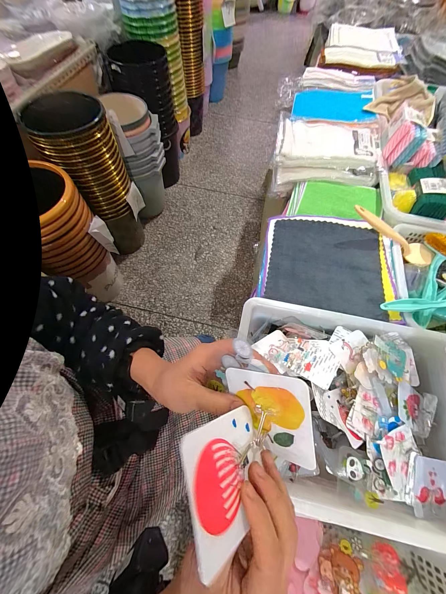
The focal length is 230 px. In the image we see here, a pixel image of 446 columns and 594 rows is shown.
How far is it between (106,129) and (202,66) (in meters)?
1.021

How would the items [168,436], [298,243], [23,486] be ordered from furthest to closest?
[298,243] > [168,436] > [23,486]

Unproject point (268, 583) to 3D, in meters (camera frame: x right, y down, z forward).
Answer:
(0.029, 0.180, 0.144)

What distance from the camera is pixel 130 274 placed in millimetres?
1112

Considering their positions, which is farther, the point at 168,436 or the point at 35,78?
the point at 35,78

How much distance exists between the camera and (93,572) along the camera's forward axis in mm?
355

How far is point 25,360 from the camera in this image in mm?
239

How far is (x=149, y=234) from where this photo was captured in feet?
3.975

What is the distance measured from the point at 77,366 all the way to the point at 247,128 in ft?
6.231

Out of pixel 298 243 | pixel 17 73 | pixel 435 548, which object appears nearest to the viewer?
pixel 435 548

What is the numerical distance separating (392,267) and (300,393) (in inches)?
19.70

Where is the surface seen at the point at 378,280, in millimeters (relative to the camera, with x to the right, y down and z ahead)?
(348, -37, 512)

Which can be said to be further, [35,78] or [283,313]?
[35,78]

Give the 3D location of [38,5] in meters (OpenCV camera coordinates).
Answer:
(-0.744, -1.177, 0.927)

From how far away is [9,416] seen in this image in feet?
0.634

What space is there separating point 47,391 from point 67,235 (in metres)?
0.580

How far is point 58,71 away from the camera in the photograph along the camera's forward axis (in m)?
0.806

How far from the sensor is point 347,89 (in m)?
0.907

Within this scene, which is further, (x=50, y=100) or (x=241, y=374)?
(x=50, y=100)

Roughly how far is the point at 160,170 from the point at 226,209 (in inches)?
15.98

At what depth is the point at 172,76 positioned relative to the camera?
1.110 meters

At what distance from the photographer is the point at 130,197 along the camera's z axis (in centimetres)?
93.7

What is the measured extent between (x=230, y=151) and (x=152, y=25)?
692 millimetres
